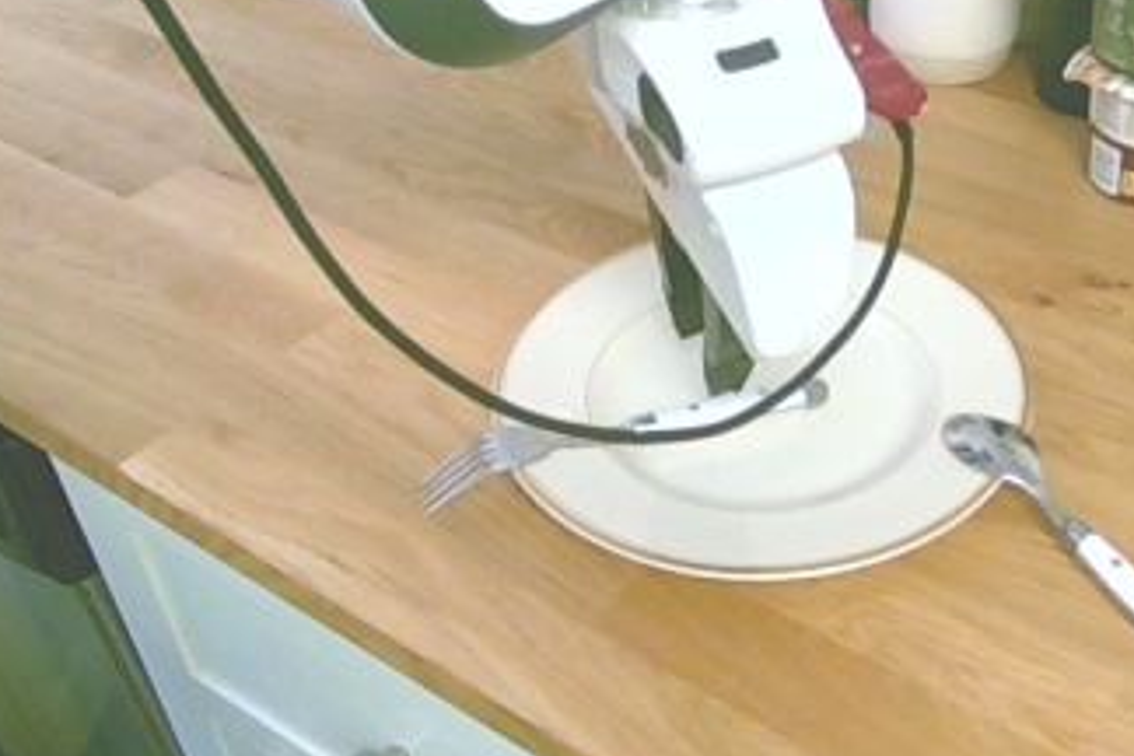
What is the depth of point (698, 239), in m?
0.522
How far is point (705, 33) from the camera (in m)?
0.458
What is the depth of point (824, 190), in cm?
46.5
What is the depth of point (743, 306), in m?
0.479
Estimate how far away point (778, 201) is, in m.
0.460
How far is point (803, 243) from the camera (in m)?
0.468
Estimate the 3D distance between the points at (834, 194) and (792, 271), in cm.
3.0
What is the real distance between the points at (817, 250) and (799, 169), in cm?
2.9
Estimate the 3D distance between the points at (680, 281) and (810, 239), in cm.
15.4
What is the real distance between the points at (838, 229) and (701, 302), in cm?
12.0
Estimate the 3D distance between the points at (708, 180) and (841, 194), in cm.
4.9
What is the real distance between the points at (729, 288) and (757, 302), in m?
0.029
